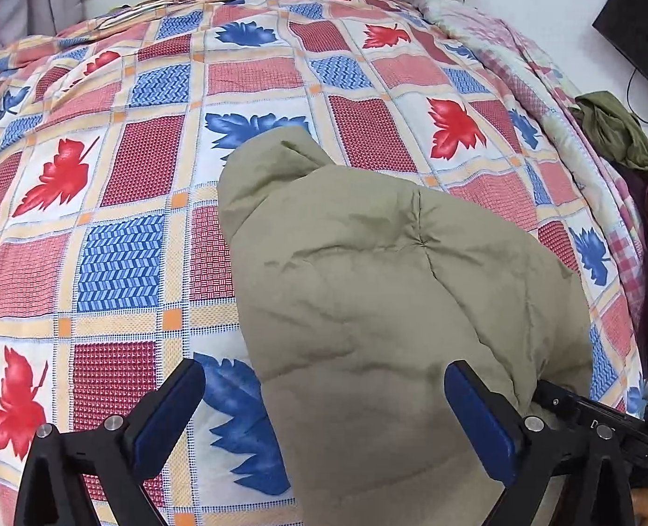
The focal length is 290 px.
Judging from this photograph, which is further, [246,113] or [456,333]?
[246,113]

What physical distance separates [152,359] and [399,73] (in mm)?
550

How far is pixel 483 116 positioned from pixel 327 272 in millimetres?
464

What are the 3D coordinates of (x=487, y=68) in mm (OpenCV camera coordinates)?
(454, -555, 580)

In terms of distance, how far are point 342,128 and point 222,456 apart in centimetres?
38.6

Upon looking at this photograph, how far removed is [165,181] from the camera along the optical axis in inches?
11.16

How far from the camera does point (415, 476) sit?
11.9cm

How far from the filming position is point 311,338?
0.152 m

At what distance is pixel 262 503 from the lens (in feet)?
0.534

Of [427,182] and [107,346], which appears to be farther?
[427,182]

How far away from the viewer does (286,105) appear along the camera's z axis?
359 mm

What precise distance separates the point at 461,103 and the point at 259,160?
1.342 feet

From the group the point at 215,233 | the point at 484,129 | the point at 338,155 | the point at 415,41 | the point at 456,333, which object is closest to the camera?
the point at 456,333

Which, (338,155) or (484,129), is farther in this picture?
(484,129)

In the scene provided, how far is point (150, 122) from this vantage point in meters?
0.317

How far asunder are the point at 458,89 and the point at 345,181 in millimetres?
475

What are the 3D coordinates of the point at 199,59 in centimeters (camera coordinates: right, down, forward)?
(-20.4, -34.1, 35.9)

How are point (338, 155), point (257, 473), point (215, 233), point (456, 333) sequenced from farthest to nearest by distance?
1. point (338, 155)
2. point (215, 233)
3. point (257, 473)
4. point (456, 333)

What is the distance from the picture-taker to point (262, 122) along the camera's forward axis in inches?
13.28

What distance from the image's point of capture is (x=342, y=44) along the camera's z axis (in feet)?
1.465

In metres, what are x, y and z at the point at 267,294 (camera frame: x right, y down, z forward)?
(-0.032, 0.018, 0.162)

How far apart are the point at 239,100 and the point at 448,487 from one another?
467 millimetres

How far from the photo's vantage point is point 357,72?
0.417 meters
